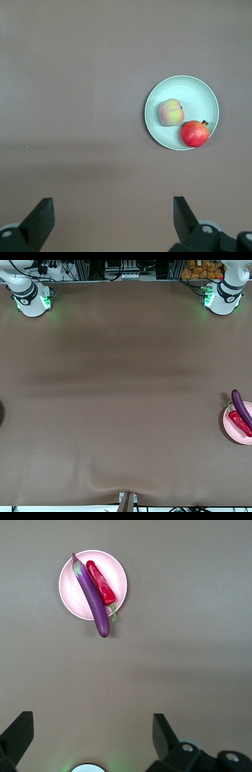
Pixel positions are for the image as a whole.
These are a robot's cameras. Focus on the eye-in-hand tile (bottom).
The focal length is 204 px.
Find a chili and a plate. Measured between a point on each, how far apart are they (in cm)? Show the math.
Chili: pixel (102, 584), depth ≈ 56.4 cm
Plate: pixel (68, 585), depth ≈ 60.8 cm
Gap across the image ≈ 10.2 cm
Depth gap = 60.8 - 56.4 = 4.4 cm
Distance = √(gap across the image² + depth gap²) = √(10.2² + 4.4²) = 11.1 cm
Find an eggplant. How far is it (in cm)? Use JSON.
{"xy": [92, 598], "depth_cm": 56.2}
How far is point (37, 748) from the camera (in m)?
0.711
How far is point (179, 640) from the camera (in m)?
0.634
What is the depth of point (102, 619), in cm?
56.2
